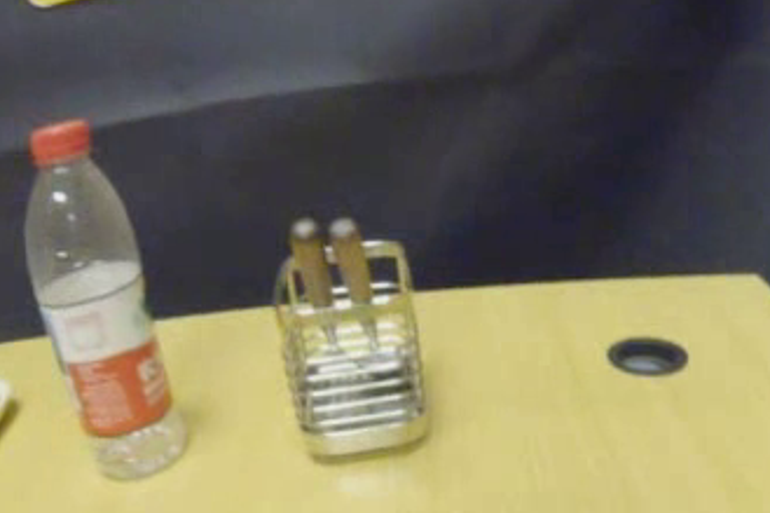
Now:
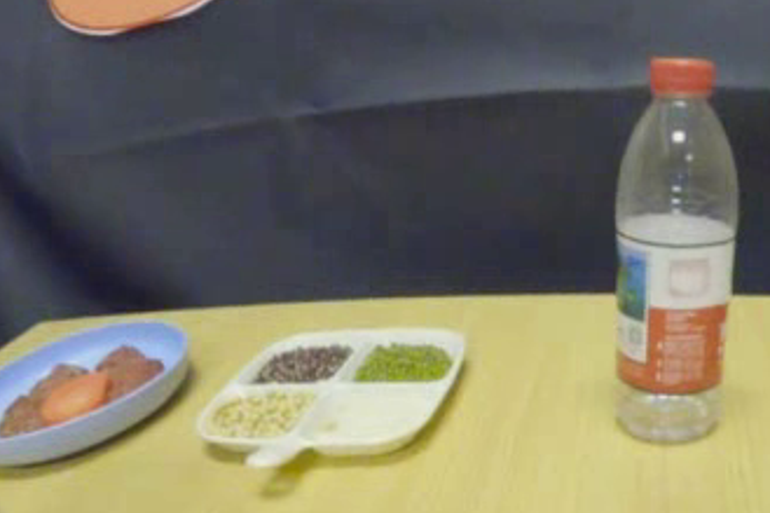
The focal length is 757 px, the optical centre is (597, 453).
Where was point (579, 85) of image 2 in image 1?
[163, 109]
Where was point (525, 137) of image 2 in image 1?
[108, 165]
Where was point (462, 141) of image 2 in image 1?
hidden
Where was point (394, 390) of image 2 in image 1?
out of view
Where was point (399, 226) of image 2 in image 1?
[14, 265]
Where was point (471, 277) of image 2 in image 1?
hidden
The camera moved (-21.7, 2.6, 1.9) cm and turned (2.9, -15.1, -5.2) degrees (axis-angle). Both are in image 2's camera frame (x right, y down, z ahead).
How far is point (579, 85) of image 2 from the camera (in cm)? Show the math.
Same point in image 1: (163, 109)
Lens distortion: too large to triangulate
Depth ≈ 65.3 cm
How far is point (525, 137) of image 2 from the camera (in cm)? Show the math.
Same point in image 1: (108, 165)
Lens distortion: too large to triangulate
Depth ≈ 68.0 cm
